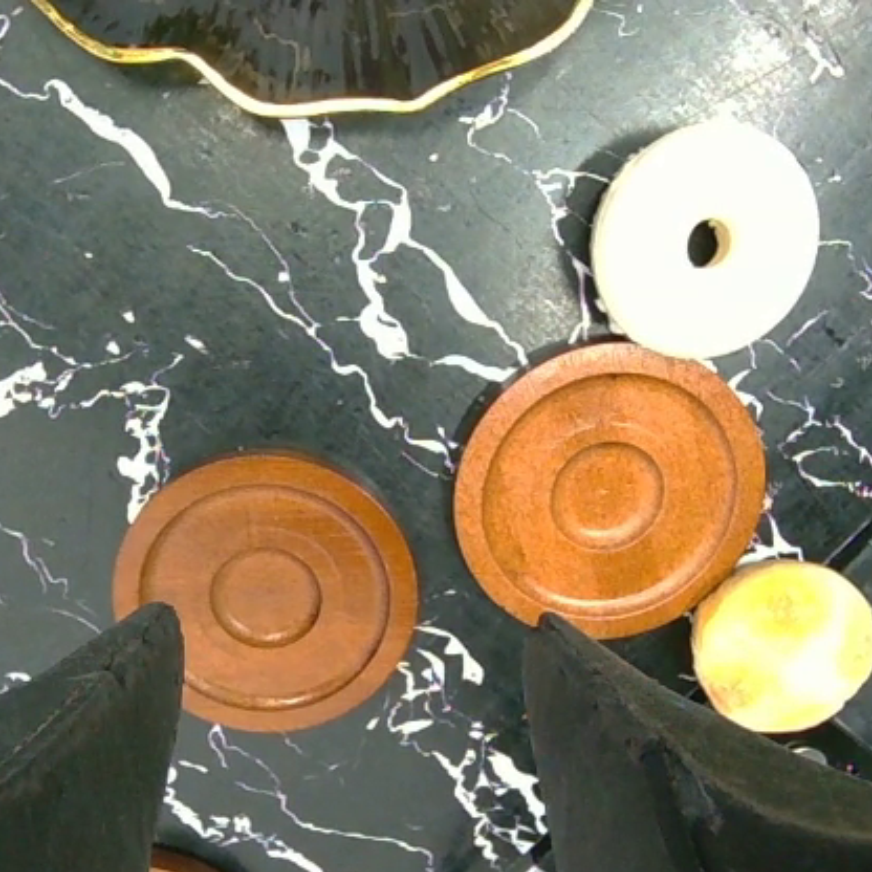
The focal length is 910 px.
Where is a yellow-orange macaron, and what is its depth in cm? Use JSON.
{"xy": [782, 644], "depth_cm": 31.1}
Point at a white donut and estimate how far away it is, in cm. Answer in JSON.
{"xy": [703, 235], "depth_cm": 28.5}
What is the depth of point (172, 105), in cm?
28.1
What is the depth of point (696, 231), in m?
0.285
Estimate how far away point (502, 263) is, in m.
0.300
